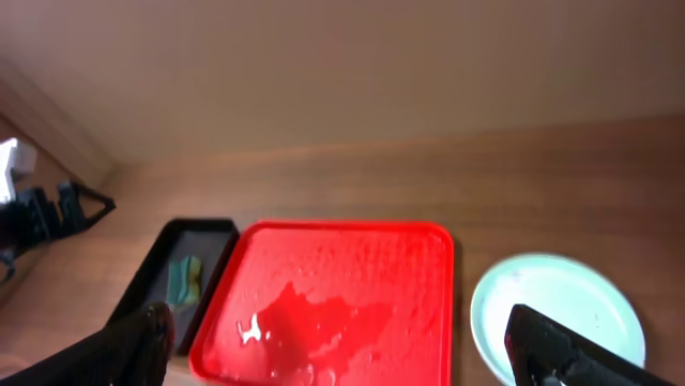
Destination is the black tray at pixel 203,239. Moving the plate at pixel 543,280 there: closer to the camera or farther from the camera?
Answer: Farther.
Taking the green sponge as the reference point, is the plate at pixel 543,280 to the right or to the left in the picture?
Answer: Right.
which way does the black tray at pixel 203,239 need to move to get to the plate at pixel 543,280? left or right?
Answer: Right.
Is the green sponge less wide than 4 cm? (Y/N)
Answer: N.
